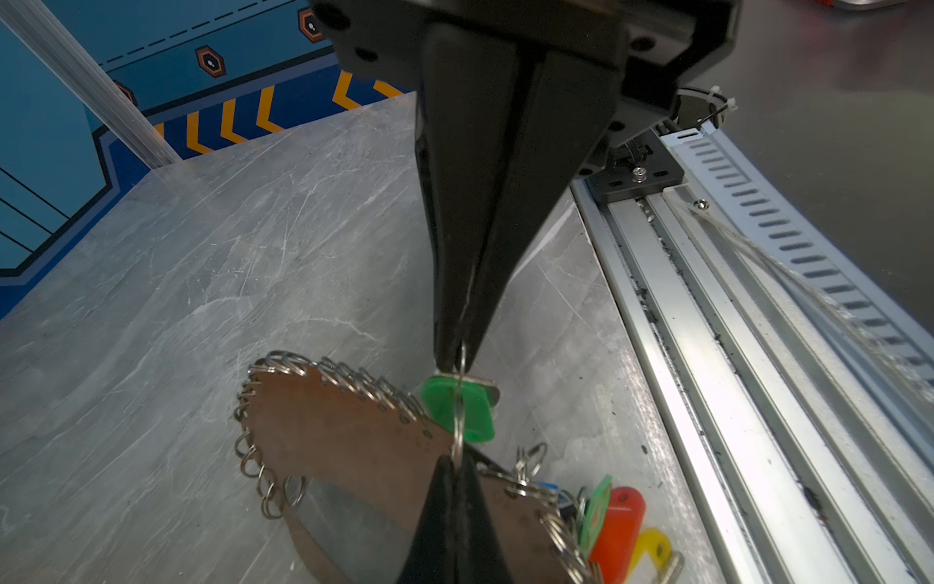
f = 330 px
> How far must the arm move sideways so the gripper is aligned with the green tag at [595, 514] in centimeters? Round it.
6 cm right
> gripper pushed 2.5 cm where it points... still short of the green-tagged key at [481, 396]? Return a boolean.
false
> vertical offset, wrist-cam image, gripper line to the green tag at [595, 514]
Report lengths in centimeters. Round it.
6 cm down
